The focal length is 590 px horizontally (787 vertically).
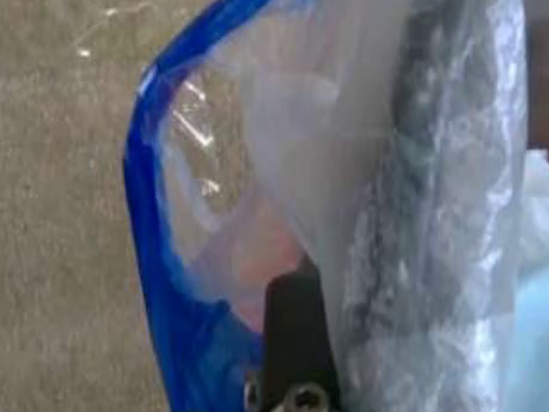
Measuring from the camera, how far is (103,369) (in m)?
0.392

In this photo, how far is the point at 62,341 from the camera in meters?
0.389

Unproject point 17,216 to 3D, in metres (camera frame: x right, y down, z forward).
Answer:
(-0.171, 0.006, 0.394)

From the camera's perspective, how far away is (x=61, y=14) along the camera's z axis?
1.366 feet

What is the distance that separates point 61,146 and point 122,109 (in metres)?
0.045

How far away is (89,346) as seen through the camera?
0.392 metres

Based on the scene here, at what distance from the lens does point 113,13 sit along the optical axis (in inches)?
16.63

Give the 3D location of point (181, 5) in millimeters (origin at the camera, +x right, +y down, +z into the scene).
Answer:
(-67, -108, 432)

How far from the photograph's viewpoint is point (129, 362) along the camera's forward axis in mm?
396

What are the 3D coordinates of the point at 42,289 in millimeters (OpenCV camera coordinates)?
(-154, 42, 391)

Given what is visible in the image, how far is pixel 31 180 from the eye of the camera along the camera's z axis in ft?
1.307

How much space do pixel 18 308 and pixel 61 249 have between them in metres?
0.040

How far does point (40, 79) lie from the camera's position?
0.407 m

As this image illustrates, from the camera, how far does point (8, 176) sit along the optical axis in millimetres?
397
